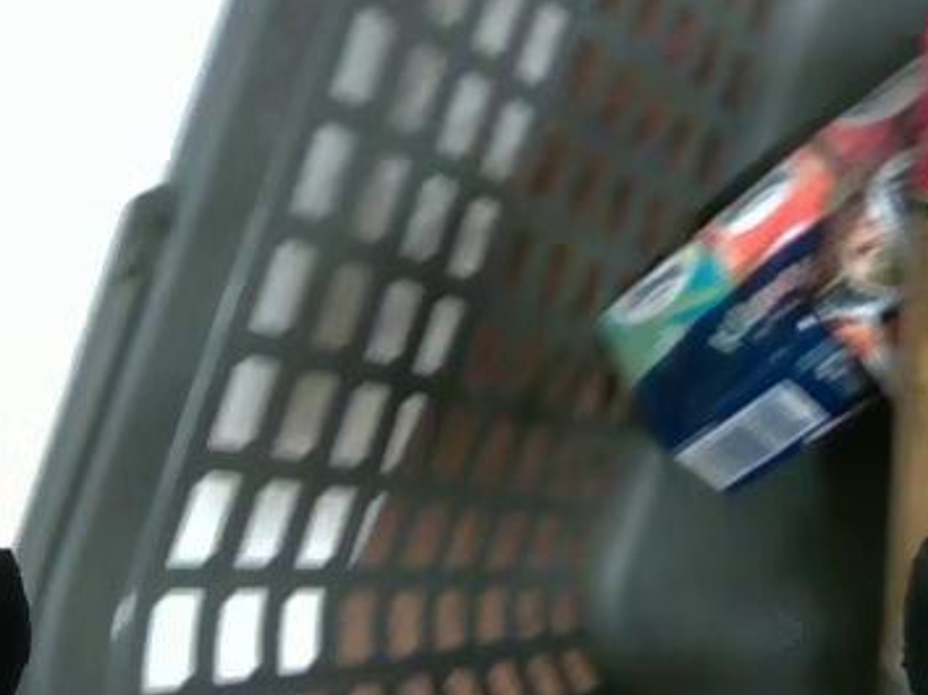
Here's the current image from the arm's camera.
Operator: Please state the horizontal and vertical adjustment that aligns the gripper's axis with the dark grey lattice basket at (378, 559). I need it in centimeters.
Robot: left 1.7, down 13.5
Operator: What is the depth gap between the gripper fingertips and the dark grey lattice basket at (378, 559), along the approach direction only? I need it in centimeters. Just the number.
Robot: 15.0
